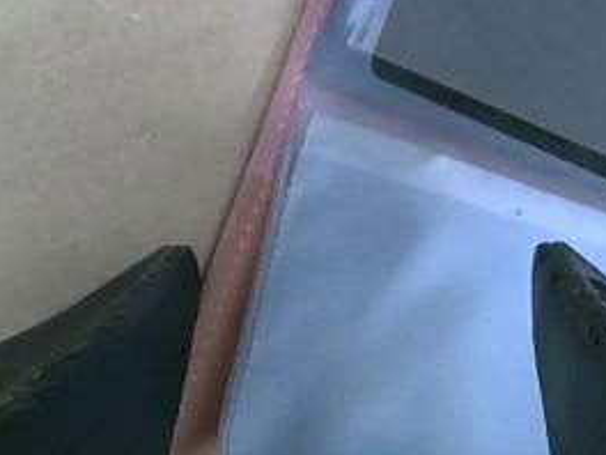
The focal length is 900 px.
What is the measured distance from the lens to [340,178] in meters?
0.160

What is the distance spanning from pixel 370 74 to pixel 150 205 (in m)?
0.043

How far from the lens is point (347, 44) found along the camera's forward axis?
15.1 centimetres

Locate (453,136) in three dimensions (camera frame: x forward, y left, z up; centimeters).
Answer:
(16.3, -2.8, 1.7)

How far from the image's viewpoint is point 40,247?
148mm

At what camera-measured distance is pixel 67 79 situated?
0.142 meters

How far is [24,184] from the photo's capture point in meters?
0.144

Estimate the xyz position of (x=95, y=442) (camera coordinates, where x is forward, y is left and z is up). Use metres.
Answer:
(0.104, 0.022, -0.023)

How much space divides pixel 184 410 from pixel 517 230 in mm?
71

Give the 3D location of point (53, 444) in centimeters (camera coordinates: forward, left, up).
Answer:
(9.2, 2.3, -2.0)

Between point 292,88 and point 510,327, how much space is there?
6.8 cm

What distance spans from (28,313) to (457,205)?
0.077 m

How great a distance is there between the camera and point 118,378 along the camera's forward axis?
110 millimetres

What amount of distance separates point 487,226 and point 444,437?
4.4 cm

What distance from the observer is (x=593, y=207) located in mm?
182

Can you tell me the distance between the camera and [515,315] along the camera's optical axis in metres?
0.181

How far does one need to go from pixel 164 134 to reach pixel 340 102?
0.031 metres

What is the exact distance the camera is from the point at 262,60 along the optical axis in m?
0.153
